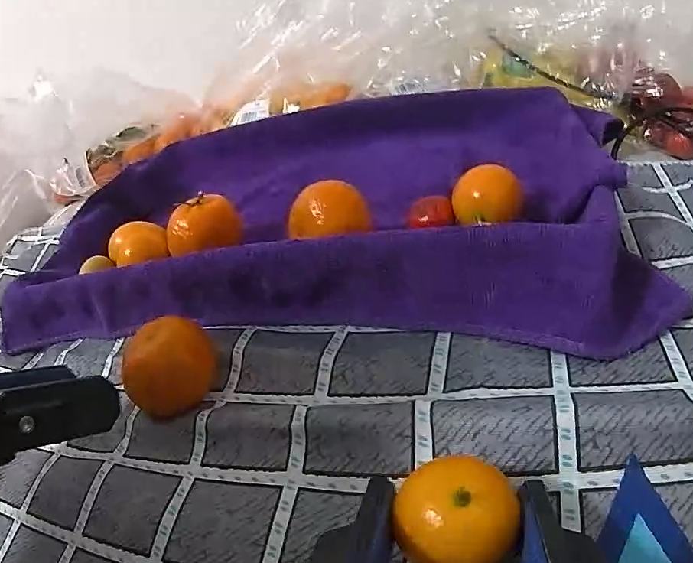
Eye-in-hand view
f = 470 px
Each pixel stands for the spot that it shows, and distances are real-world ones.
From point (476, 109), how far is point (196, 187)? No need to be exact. 23 centimetres.
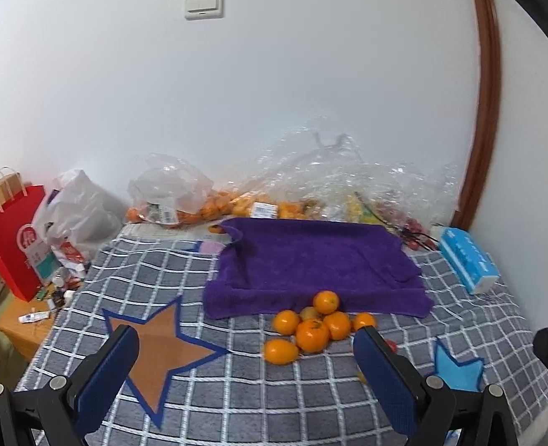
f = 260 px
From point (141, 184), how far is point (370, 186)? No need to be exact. 48 centimetres.
